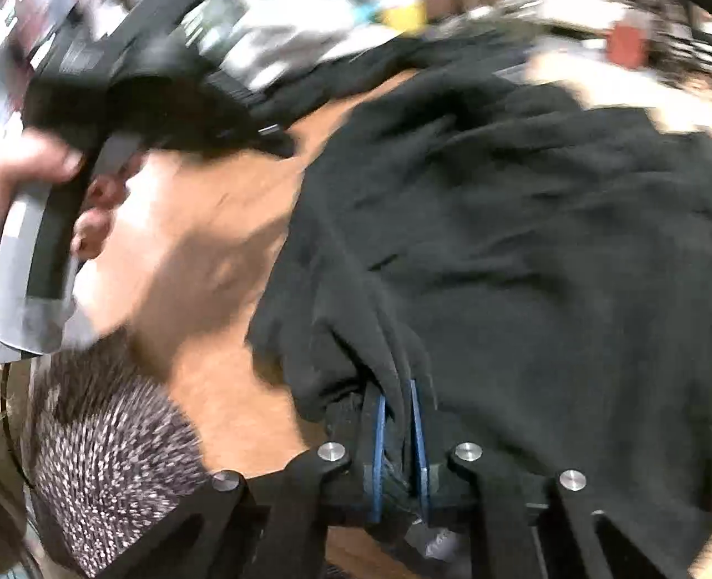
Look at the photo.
Operator: If I'm looking through this camera, how far away is the surface at (471, 493)?
Robot: 65 mm.
Operator: How far apart are the surface at (209, 355) and the surface at (471, 493) in real space, point to point?
Robot: ~165 mm
Operator: depth check: the surface at (193, 219) vs the surface at (209, 355), which is farther
Robot: The surface at (193, 219) sits farther back.
Operator: From this vantage point, how far off is the surface at (118, 293)?
Robot: Depth: 241 mm.
